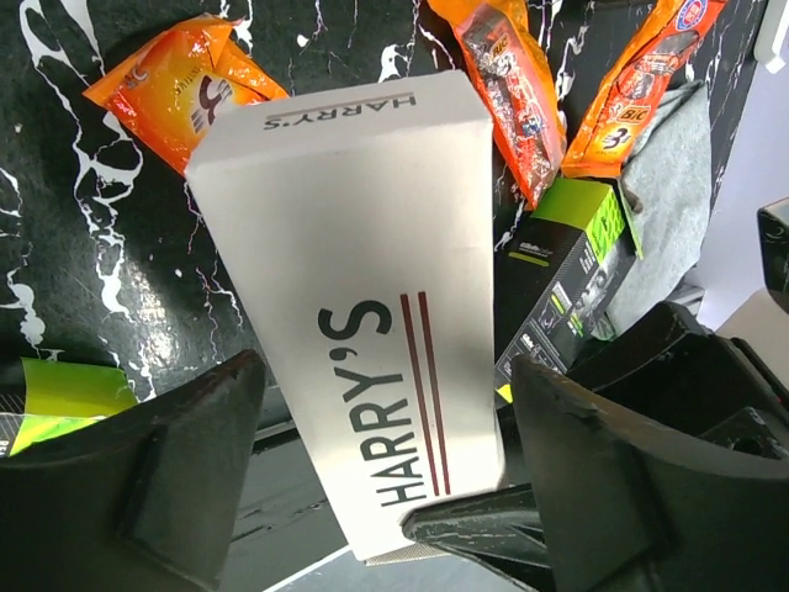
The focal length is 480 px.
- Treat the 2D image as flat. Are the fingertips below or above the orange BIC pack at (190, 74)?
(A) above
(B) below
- (B)
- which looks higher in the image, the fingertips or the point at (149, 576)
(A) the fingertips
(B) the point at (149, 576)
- (A)
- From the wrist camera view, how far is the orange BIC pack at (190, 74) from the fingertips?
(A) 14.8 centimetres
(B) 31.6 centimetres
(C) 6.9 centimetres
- (A)
